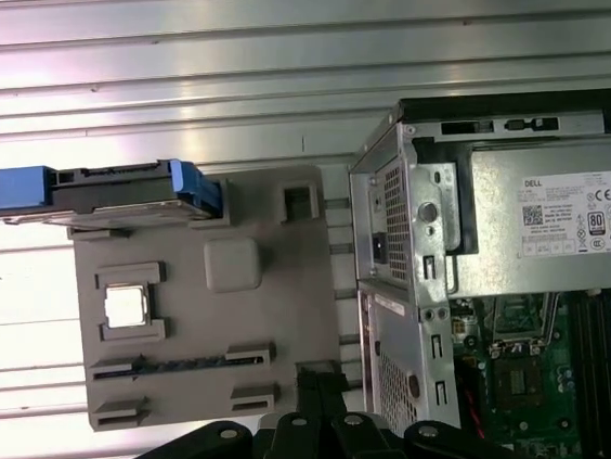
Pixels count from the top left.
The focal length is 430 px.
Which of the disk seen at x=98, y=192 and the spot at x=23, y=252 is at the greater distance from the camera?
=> the spot at x=23, y=252
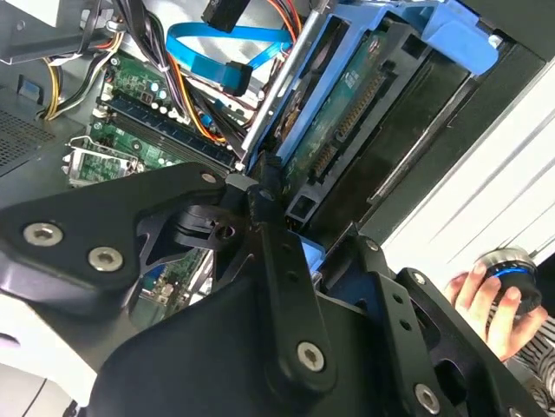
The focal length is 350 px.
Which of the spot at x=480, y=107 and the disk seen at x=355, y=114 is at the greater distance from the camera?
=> the spot at x=480, y=107
